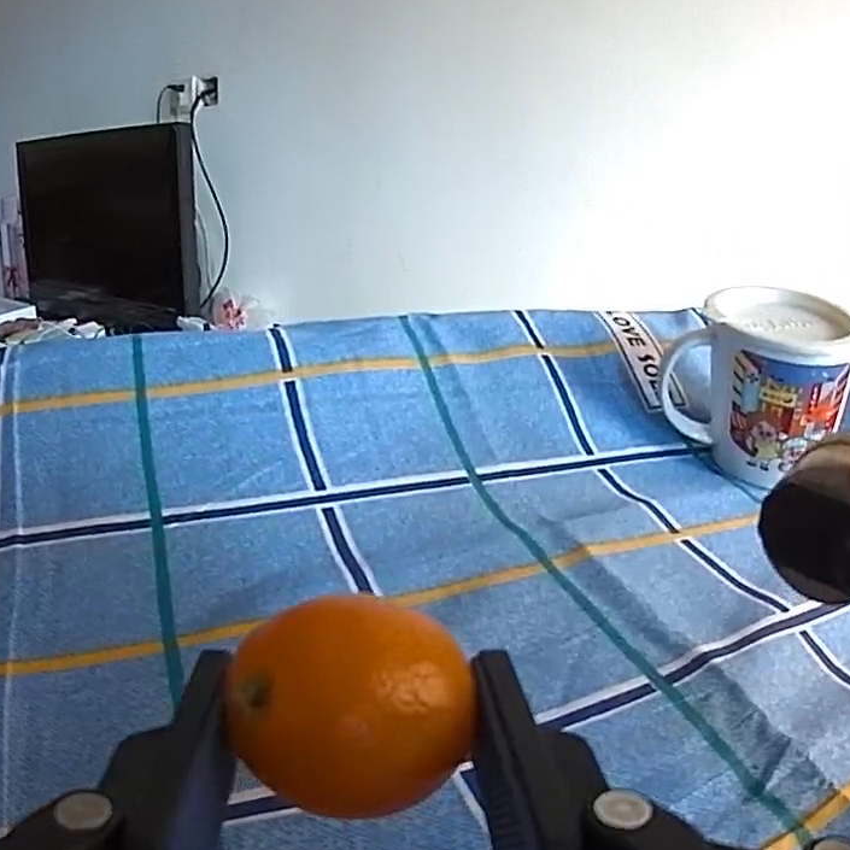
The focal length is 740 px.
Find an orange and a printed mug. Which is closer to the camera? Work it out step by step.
Orange: pixel (350, 696), depth ≈ 9.8 cm
Printed mug: pixel (779, 349), depth ≈ 32.8 cm
Compare the depths: 9.8 < 32.8
Closer: orange
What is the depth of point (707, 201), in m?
0.980
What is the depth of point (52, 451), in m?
0.335
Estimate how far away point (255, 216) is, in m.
1.577
